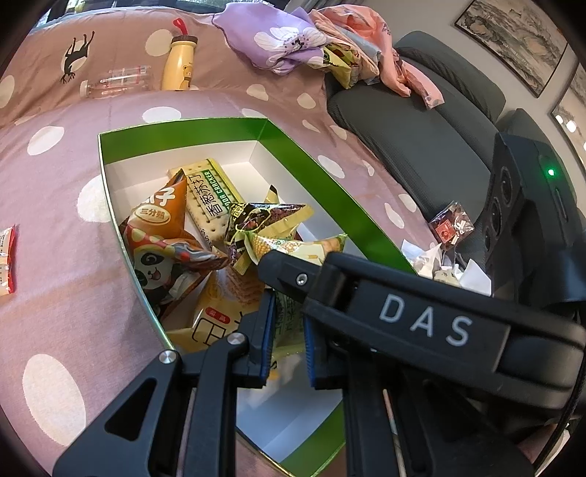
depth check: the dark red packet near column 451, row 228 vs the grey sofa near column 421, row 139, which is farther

grey sofa

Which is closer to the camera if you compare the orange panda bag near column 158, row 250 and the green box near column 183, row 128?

orange panda bag

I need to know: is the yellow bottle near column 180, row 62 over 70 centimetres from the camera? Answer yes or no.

No

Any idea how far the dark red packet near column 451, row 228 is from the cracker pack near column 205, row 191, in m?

0.612

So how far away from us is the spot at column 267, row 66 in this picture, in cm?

42.5

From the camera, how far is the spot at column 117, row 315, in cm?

11.8

